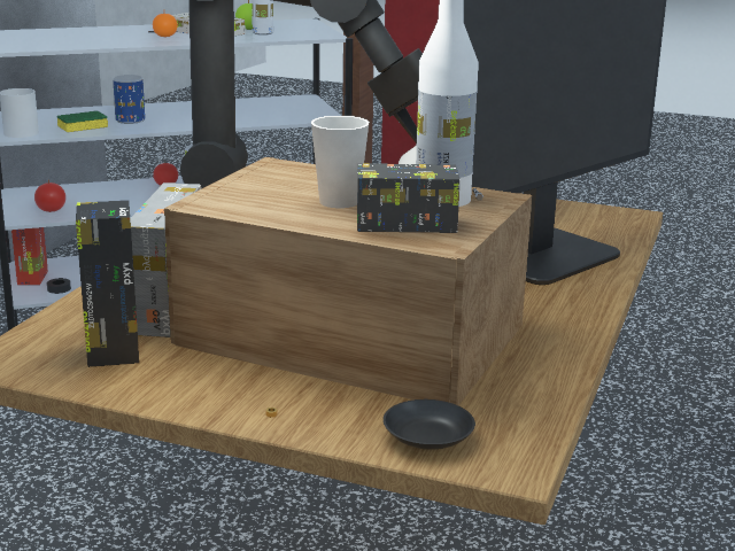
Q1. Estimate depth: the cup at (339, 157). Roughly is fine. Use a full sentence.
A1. In this image, the depth of the cup at (339, 157) is roughly 1.5 m.

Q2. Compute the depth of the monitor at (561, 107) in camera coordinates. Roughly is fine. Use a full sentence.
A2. The camera sees the monitor at (561, 107) at a depth of 1.8 m.

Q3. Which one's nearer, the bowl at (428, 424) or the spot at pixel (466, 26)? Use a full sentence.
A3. Between the bowl at (428, 424) and the spot at pixel (466, 26), the one closer to the camera is the bowl at (428, 424).

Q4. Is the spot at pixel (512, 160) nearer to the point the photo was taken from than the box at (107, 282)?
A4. No.

